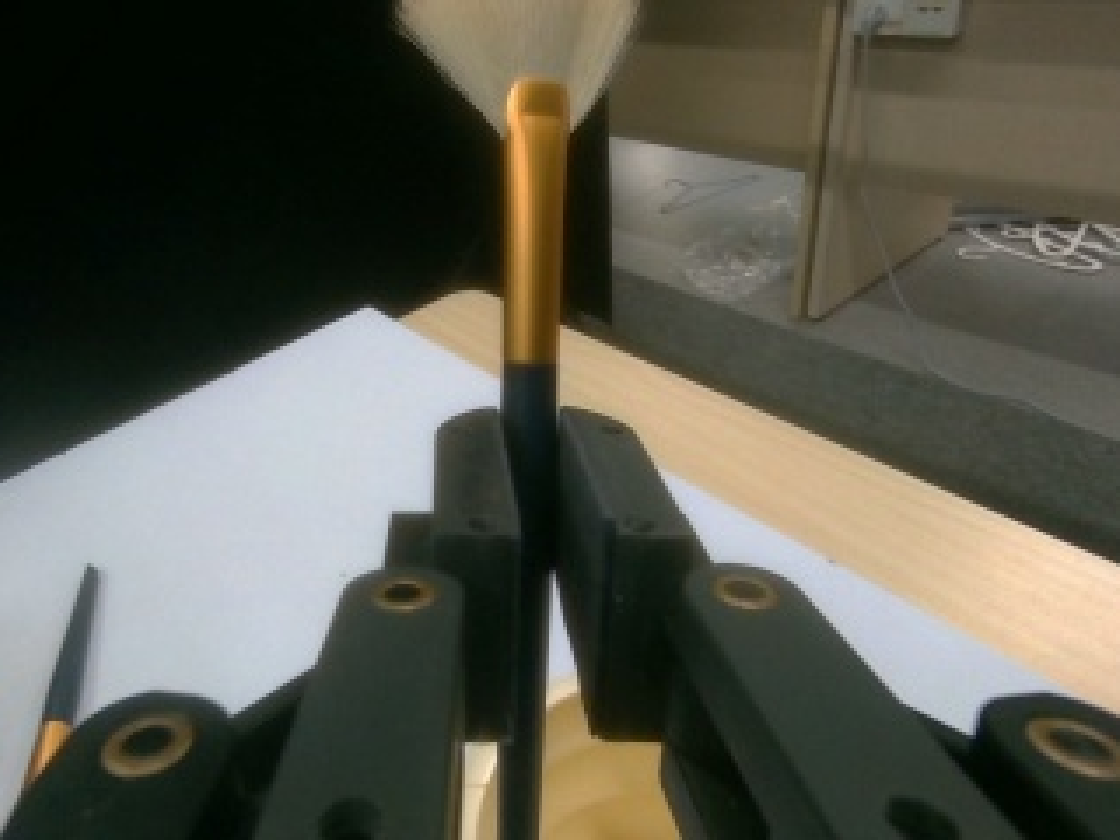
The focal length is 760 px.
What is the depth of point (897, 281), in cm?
177.6
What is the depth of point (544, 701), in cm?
9.8
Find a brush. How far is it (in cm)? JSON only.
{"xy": [526, 54], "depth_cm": 8.8}
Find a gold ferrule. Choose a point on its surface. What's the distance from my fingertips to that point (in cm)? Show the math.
Where the fingertips would meet: pixel (517, 464), depth ~ 11.2 cm
Gold ferrule: pixel (537, 120), depth ~ 8.5 cm
Forward = object depth - fingertip depth = 8.5 - 11.2 = -2.7 cm
Right of the fingertips ~ 0.0 cm
Down from the fingertips ~ -4.0 cm
Distance = sqrt(forward**2 + right**2 + down**2) = sqrt((-2.7)**2 + 0.0**2 + (-4.0)**2) = 4.8 cm
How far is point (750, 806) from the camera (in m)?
0.062
